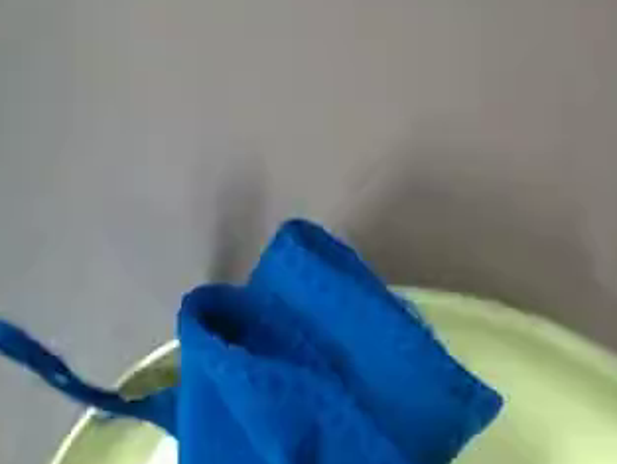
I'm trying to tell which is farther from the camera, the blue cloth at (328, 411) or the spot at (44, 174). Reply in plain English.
My answer is the spot at (44, 174).
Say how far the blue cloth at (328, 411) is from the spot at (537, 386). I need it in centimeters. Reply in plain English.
Estimated: 5.9 centimeters.
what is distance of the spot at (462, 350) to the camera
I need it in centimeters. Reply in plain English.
16.6 centimeters.
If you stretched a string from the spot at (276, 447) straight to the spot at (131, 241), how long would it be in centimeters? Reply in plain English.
Roughly 8.5 centimeters in a straight line.
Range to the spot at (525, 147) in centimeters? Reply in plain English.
The depth is 16.8 centimeters.
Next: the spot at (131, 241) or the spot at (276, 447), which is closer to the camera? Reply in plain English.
The spot at (276, 447), by the look of it.
